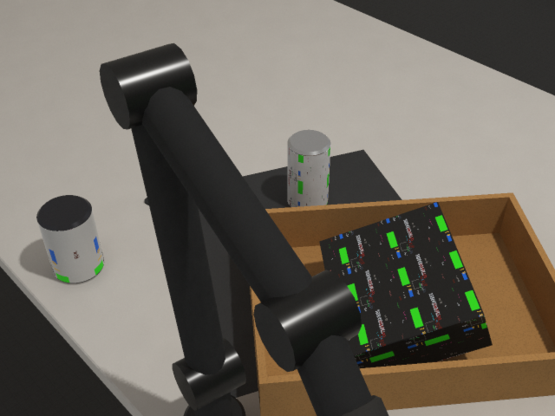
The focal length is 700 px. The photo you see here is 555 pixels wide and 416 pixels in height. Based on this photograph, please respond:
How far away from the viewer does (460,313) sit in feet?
2.69

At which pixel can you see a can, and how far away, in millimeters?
[71,238], 957 millimeters

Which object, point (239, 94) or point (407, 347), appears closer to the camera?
point (407, 347)

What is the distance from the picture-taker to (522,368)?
0.82 m

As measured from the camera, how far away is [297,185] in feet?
3.58

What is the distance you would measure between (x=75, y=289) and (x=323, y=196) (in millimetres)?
398

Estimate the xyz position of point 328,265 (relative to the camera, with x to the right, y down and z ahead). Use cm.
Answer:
(6.8, 7.8, 94.9)

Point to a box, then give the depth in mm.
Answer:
(408, 290), 870 mm

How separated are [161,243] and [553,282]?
538 millimetres

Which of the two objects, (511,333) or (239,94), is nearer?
(511,333)

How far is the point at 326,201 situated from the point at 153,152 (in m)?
0.57

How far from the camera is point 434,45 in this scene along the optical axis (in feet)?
5.09

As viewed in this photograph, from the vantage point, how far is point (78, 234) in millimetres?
959

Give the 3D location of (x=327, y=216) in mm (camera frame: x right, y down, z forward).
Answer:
(73, 12, 1028)

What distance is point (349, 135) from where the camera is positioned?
1291 mm

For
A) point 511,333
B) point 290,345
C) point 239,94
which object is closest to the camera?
point 290,345

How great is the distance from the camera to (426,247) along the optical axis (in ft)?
2.98

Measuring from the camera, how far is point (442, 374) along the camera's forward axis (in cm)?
81.4

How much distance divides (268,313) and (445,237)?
1.528 feet
